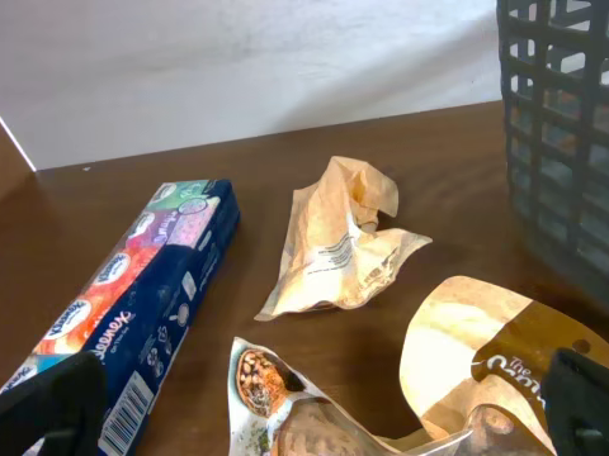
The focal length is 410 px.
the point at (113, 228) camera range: 51cm.
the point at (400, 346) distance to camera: 28cm.
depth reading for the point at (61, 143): 69cm.
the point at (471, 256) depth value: 34cm.
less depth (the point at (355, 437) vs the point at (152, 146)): The point at (355, 437).
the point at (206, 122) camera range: 64cm.
